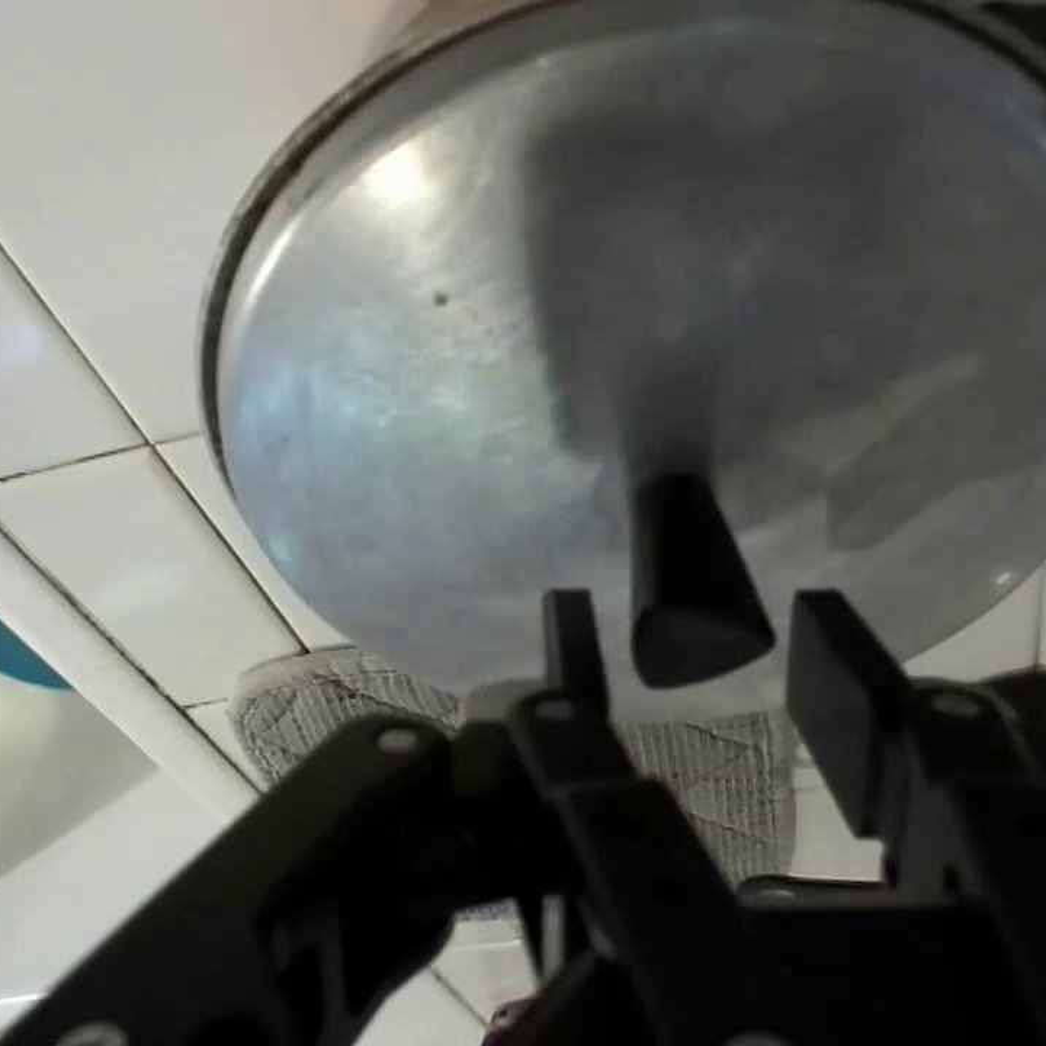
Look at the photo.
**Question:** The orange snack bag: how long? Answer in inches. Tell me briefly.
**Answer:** The camera can't see the orange snack bag from here.

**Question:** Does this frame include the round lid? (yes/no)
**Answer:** Yes

